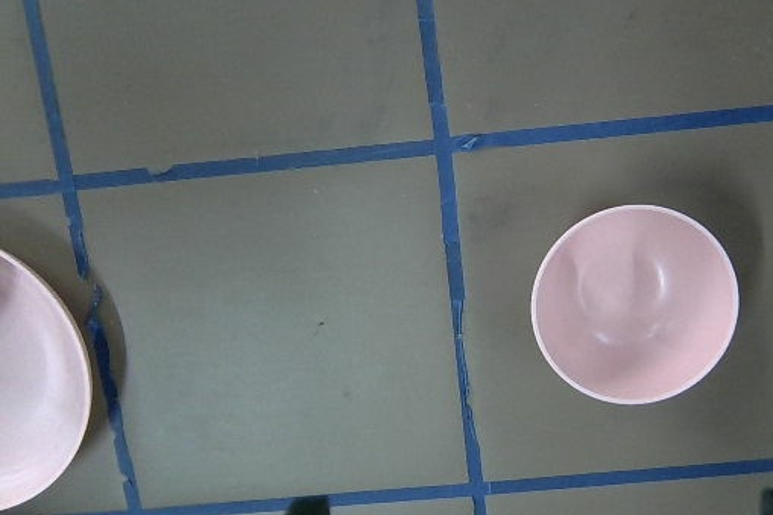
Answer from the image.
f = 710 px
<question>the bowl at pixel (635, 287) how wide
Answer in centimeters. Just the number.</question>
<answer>11.7</answer>
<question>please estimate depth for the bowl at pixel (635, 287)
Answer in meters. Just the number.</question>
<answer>0.452</answer>
